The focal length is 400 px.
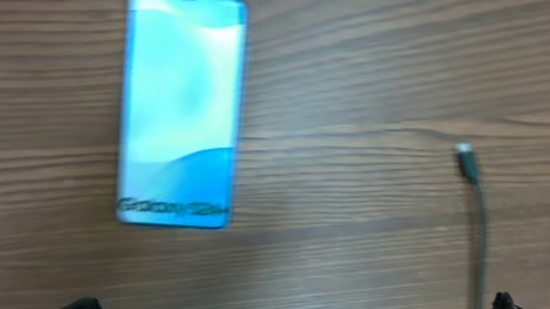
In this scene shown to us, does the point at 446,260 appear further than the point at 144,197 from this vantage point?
Yes

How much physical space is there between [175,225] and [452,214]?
210mm

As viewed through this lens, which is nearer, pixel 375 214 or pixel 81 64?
pixel 81 64

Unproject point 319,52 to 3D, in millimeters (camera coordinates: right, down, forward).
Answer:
(32, -73, 291)

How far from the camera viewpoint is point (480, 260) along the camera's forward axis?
0.307 meters

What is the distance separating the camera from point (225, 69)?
27.7 centimetres

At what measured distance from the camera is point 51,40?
275mm

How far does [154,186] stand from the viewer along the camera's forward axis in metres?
0.274

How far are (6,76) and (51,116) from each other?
36 millimetres

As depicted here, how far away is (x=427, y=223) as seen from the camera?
30.2cm

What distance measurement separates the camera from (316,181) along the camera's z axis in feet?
0.963

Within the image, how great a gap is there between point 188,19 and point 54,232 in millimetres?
170

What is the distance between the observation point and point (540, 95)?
12.13 inches

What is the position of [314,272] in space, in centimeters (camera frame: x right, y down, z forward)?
(3.0, 8.9, 29.6)

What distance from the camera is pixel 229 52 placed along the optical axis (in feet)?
0.909

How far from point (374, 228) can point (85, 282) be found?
211 millimetres

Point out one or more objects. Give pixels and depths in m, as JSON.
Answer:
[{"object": "phone", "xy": [180, 104], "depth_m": 0.274}]
